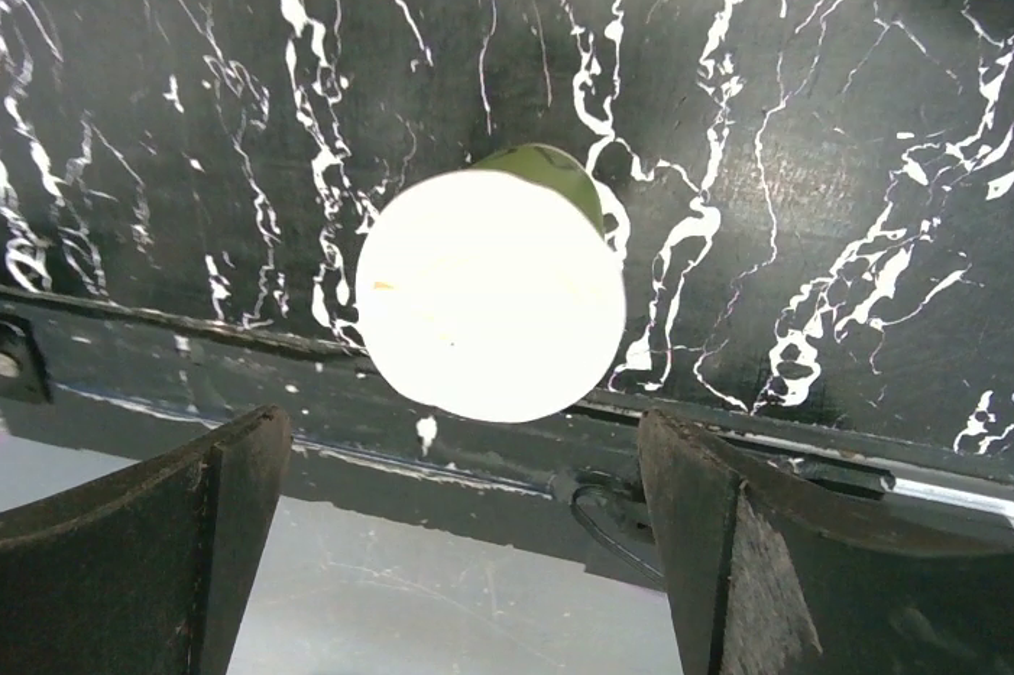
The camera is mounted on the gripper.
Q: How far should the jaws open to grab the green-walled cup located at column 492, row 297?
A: 8.6 centimetres
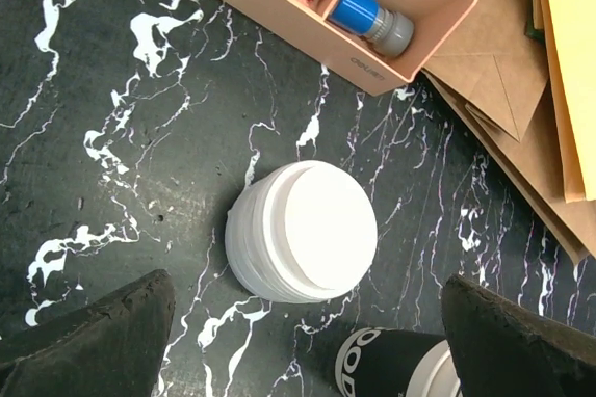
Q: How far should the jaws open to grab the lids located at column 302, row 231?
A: 10.0 centimetres
